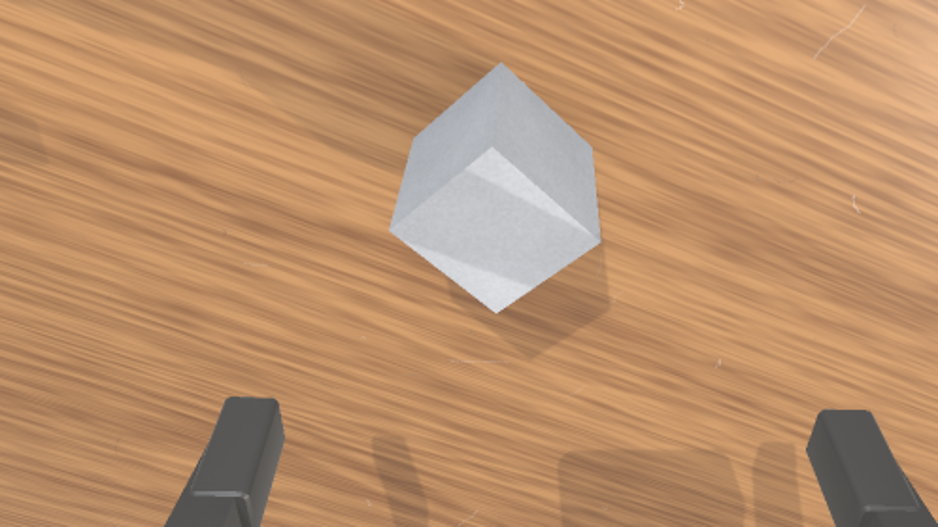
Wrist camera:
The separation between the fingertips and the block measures 4.1 cm.
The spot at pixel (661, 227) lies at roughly 16.5 cm from the camera.
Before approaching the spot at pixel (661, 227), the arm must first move 2.6 cm to the right and 0.9 cm up.
